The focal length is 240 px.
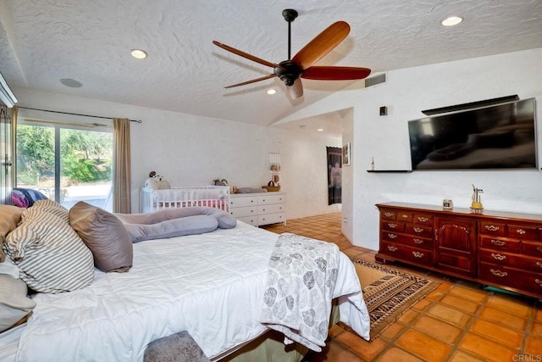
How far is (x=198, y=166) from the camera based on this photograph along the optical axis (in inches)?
187

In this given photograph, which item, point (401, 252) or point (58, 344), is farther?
point (401, 252)

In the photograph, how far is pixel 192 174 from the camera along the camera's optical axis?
4.69 metres

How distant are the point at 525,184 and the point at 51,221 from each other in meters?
4.06

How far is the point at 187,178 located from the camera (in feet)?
15.2

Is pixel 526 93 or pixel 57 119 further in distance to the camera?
pixel 57 119

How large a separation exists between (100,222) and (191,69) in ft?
7.91

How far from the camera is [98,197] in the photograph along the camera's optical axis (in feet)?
12.6

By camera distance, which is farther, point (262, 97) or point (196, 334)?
point (262, 97)

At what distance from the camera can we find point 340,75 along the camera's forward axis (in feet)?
7.11

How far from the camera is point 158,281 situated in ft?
3.96

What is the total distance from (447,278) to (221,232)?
2615 millimetres

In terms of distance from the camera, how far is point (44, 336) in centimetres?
81

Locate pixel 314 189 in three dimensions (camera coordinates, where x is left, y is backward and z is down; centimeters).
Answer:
(-123, -680, 24)

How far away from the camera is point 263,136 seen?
5734mm

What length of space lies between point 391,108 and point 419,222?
1691 millimetres

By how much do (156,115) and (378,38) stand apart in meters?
3.61

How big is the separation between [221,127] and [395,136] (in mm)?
3264

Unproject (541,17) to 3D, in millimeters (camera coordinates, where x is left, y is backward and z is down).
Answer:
(-2277, -2023, -1376)

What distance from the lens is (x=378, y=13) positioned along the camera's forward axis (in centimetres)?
211

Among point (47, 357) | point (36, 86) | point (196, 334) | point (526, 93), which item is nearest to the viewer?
point (47, 357)

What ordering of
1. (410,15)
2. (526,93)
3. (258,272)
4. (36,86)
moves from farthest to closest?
(36,86)
(526,93)
(410,15)
(258,272)

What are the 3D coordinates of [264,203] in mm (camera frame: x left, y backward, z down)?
(139, -5266, 501)
